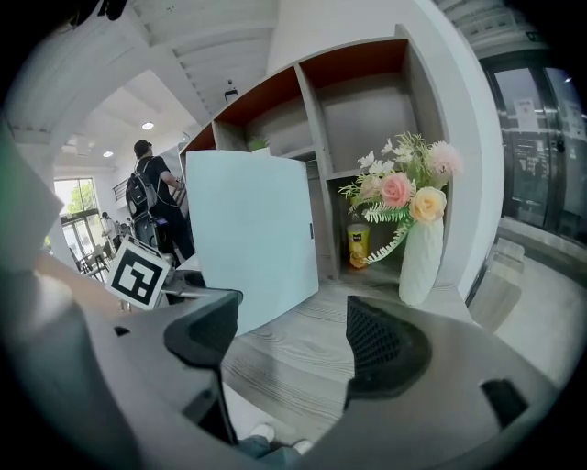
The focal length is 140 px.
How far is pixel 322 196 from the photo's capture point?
42.3cm

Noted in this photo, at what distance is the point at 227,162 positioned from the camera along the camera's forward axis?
18.9cm

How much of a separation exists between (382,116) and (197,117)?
3.140 m

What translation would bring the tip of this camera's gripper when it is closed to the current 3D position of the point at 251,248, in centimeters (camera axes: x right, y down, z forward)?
(-6.2, -2.2, 11.6)

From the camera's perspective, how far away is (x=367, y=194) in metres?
0.201

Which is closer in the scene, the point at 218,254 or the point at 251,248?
the point at 218,254

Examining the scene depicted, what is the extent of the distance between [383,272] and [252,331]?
36.6 centimetres

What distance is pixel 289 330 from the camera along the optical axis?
0.249 meters

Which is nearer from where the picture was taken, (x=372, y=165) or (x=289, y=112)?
(x=372, y=165)

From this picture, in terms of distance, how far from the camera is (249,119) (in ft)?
1.345

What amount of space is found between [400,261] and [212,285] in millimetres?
480

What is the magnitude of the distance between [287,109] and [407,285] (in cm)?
56.7

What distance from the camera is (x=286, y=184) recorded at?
25.1 cm

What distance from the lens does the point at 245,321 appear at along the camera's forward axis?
222mm

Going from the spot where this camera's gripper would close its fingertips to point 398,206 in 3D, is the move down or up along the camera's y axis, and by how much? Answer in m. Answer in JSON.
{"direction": "up", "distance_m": 0.081}

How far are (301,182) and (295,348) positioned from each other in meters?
0.321

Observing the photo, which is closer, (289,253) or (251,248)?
(251,248)

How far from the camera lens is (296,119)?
36.1cm

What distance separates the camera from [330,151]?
343 millimetres

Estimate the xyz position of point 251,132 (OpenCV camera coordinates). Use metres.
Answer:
(-0.155, -0.362, 0.441)

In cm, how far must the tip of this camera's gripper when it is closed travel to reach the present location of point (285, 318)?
22.5

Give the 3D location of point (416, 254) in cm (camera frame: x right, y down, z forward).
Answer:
(21.3, 4.3, 19.0)

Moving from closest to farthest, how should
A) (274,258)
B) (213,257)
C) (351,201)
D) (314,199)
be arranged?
(213,257) < (274,258) < (351,201) < (314,199)

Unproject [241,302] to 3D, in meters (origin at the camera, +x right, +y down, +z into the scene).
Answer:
(-0.090, 0.126, 0.215)

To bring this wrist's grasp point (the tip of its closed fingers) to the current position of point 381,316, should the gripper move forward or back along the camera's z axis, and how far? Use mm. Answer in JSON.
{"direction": "back", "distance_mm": 54}

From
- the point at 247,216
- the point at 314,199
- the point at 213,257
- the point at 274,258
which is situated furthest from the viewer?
the point at 314,199

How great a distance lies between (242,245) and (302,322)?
0.204 metres
